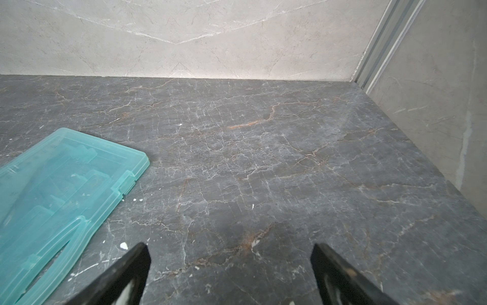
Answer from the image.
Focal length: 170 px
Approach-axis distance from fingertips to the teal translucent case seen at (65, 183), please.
Approx. 10.6 centimeters.
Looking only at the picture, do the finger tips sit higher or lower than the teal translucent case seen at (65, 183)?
The finger tips are lower in the picture.
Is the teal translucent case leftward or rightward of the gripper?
My answer: left.
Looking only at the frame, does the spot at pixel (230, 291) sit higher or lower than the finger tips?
The spot at pixel (230, 291) is lower in the frame.
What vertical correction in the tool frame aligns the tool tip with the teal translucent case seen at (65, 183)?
The gripper should go 3.6 centimeters down.
